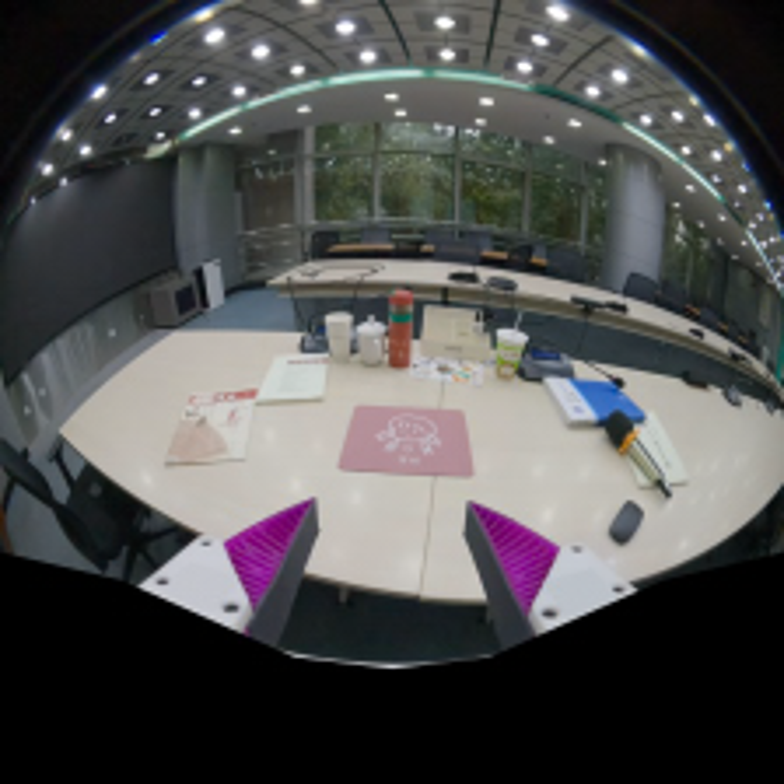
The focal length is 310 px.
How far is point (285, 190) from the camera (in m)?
4.308
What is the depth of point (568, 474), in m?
0.543
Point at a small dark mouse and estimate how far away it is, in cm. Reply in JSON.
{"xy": [628, 523], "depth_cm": 39.1}
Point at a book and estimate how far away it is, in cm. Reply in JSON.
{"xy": [218, 428], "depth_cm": 64.4}
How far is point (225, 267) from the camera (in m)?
4.441
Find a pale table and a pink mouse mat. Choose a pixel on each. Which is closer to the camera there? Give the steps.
Pale table: pixel (351, 526), depth ≈ 45.8 cm
Pink mouse mat: pixel (407, 439), depth ≈ 64.0 cm
Compare the depths: 45.8 < 64.0
Closer: pale table
